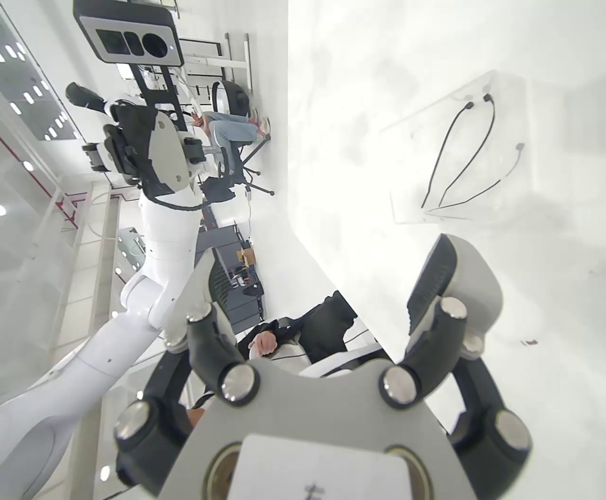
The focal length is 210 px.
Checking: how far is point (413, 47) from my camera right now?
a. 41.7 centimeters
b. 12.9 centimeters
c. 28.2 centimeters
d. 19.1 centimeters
d

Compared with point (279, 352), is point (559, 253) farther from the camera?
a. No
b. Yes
a

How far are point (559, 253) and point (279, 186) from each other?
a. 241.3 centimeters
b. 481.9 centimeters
a

